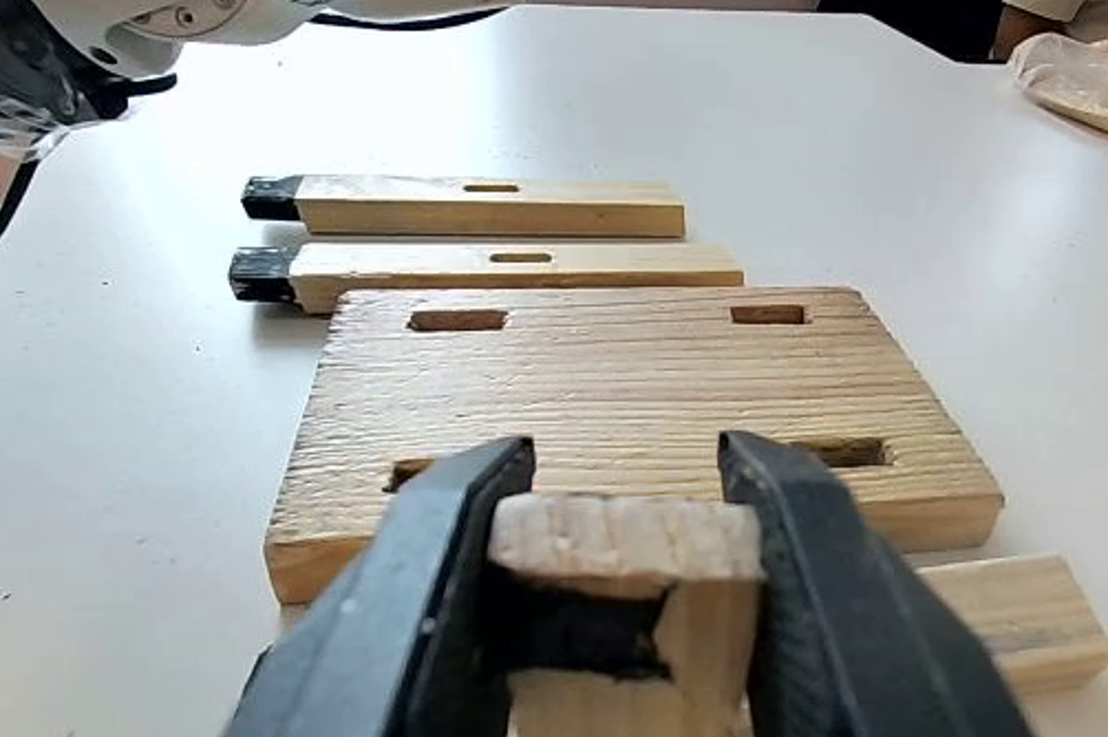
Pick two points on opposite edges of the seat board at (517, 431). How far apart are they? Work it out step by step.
Physical size ≈ 20.1 cm
Endpoints: (292, 450), (934, 396)
Size in pixels = sqrt((934 - 292)^2 + (450 - 396)^2) = 644 px
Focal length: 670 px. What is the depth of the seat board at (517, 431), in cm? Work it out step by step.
Depth = focal length * physical size / size in pixels = 670 * 20.1 / 644 = 20.9 cm
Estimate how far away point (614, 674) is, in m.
0.075
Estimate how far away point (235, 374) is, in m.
0.249
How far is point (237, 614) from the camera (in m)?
0.179
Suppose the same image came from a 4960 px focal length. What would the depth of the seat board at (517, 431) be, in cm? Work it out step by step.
Depth = focal length * physical size / size in pixels = 4960 * 20.1 / 644 = 154.8 cm
